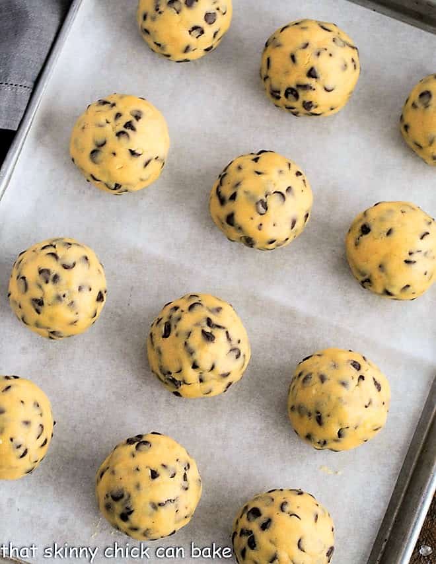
Q1. Depth estimate for the pale yellow dough @ (148,487), please. Report lengths in cm. Just the number.
A1. 51.1

Q2. Depth estimate for the cookie dough ball @ (198,347), please. Report lengths in cm. Just the number.
A2. 52.1

Q3. Depth estimate for the spot at (357,424), please. Report lengths in cm. Just the number.
A3. 52.2

Q4. Depth estimate for the spot at (265,378), please. Report lengths in cm. Just the number.
A4. 55.3

Q5. Depth estimate for the spot at (386,229), please. Report lengths in cm. Just the number.
A5. 53.2

Q6. Depth estimate for the spot at (381,128), please. Report lengths in cm. Just the number.
A6. 57.0

Q7. what is distance between the pale yellow dough @ (148,487) and the cookie dough ball @ (198,347)
Report lengths in cm. Just the number.
A7. 6.6

Q8. Next, the distance between the spot at (357,424) and the spot at (381,128). Report lengths in cm. Just the number.
A8. 15.0

